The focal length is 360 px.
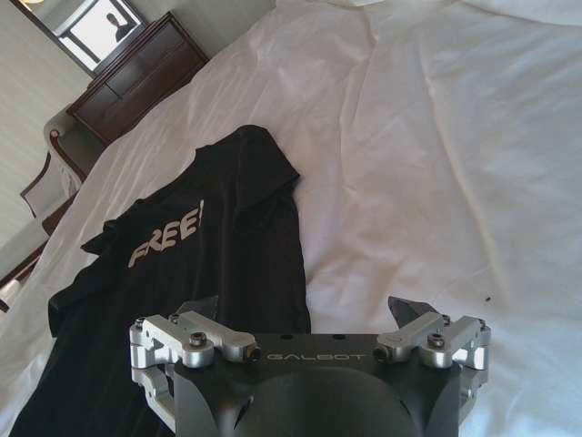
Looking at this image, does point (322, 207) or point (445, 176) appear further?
point (322, 207)

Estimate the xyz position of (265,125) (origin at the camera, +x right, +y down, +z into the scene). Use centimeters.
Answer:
(-3.7, -17.7, 65.2)

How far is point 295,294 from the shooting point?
13.02 inches

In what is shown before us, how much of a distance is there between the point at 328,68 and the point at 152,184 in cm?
45.8

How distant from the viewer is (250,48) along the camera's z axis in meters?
1.163

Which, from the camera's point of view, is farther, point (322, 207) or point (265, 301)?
point (322, 207)

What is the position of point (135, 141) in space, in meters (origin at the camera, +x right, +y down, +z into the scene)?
(-0.551, -0.295, 1.301)

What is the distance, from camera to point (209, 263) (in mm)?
452

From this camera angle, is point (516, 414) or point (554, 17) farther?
point (554, 17)

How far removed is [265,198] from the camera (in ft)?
1.477

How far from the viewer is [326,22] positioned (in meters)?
0.801

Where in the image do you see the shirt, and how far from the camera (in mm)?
[199,246], 499 mm

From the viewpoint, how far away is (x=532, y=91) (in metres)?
0.317

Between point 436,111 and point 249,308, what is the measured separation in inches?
11.15

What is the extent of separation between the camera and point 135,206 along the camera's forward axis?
0.731m

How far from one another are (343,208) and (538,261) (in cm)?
18.5

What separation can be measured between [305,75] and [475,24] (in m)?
0.316

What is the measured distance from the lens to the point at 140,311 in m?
0.475
